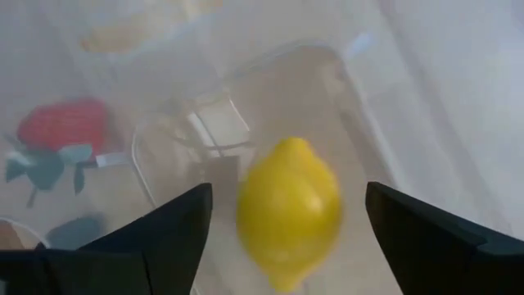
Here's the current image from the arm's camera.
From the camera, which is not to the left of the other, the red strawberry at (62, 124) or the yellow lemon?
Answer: the yellow lemon
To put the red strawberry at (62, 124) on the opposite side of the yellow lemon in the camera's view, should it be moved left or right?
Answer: right
